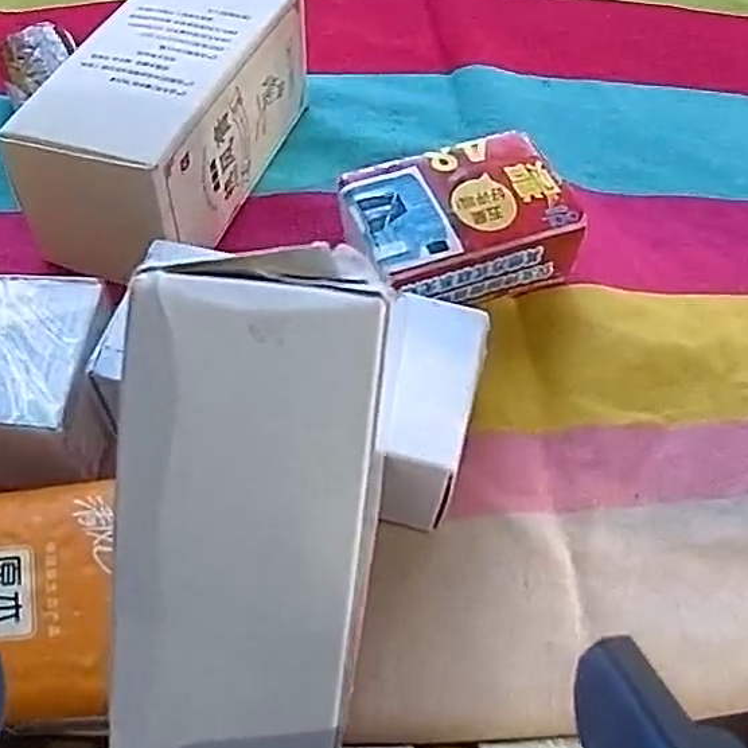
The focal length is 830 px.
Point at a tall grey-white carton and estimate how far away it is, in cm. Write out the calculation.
Pixel: (246, 544)
Edge pixels: (113, 560), (366, 579)
Span in the image = √((366 - 113)² + (579 - 560)²) = 254 px
Physical span ≈ 3.4 cm
Distance from the camera = focal length × physical span / span in the image = 830 × 3.4 / 254 = 11.1 cm
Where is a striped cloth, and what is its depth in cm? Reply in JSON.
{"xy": [684, 19], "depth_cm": 31.3}
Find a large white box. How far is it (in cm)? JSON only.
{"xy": [159, 127], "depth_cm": 19.7}
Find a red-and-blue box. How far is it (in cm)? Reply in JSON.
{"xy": [462, 221], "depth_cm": 20.6}
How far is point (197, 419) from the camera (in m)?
0.11
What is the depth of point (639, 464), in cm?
20.2
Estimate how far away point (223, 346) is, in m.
0.10
